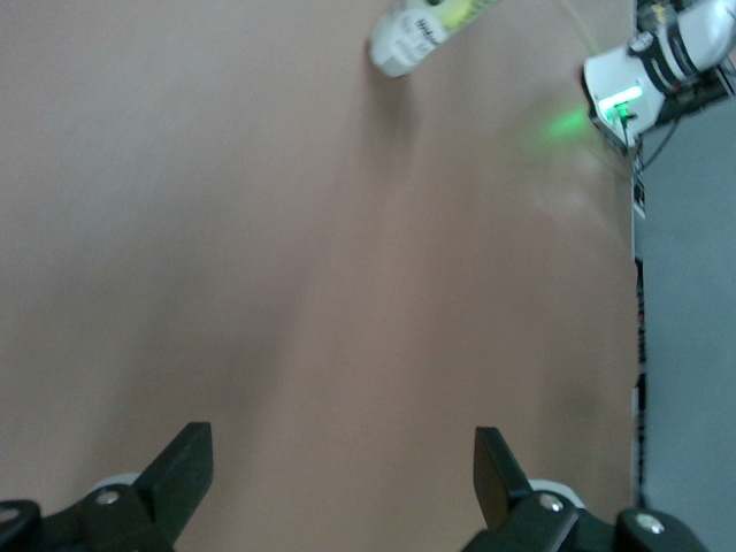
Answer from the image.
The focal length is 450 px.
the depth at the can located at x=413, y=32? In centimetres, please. 51.0 centimetres
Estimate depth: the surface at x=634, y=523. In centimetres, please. 9.5 centimetres
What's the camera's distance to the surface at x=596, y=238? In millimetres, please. 846 millimetres
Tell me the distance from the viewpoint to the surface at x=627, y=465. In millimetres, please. 753 millimetres
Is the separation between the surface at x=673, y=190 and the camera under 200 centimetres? yes
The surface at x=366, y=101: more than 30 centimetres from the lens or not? yes
